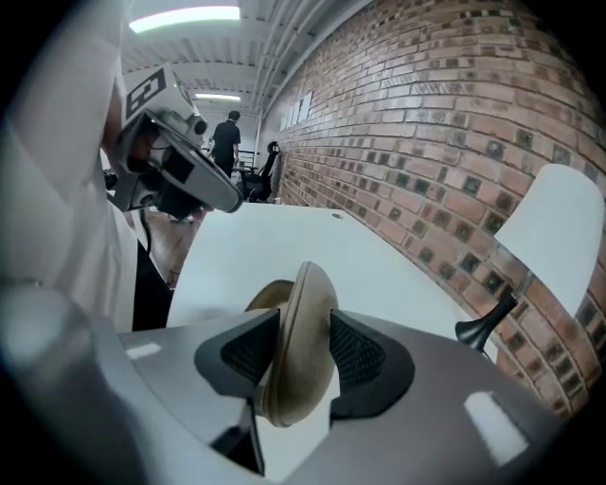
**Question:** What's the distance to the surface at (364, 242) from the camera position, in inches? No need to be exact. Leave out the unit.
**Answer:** 18

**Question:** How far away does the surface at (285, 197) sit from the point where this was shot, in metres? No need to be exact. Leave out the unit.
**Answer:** 1.61

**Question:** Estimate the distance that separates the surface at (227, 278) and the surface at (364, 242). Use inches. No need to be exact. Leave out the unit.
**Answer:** 16

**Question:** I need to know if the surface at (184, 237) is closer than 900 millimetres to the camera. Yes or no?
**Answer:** no

